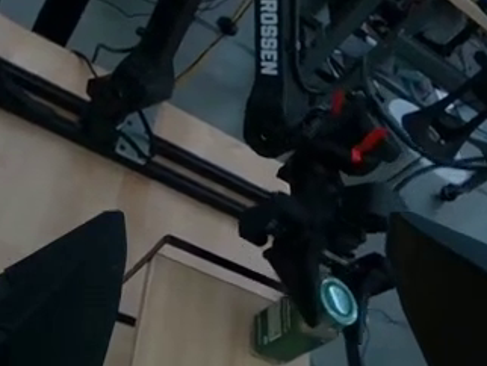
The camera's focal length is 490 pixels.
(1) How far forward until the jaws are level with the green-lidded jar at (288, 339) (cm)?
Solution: 26 centimeters along the approach axis.
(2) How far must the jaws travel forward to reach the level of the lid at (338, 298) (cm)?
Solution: About 27 centimeters, forward only.
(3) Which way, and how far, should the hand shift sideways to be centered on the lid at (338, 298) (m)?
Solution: Best guess: 0.10 meters to the right.
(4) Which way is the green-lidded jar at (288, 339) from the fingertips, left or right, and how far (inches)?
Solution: Roughly 2 inches to the right for the green-lidded jar at (288, 339).
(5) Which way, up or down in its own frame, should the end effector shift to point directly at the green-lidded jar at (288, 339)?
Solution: In gripper coordinates, the vertical direction toward the green-lidded jar at (288, 339) is down.
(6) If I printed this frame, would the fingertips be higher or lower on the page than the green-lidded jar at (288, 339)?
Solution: In the frame, the fingertips appear higher than the green-lidded jar at (288, 339).
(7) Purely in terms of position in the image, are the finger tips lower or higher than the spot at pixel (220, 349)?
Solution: The finger tips are higher in the image.
